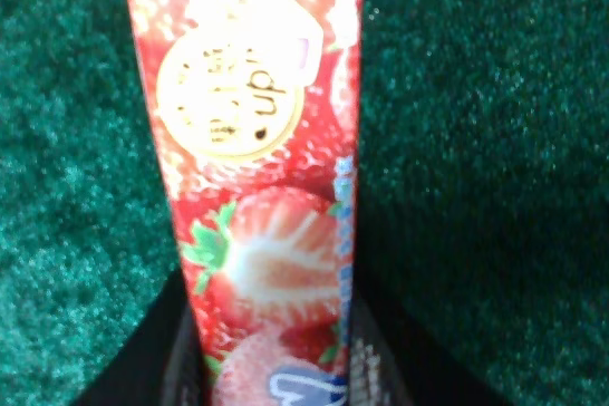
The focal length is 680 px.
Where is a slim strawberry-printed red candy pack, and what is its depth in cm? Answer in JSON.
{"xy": [245, 12], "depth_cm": 7.5}
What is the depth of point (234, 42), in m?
0.076
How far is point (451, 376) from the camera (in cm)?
8.4
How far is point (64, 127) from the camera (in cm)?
10.9
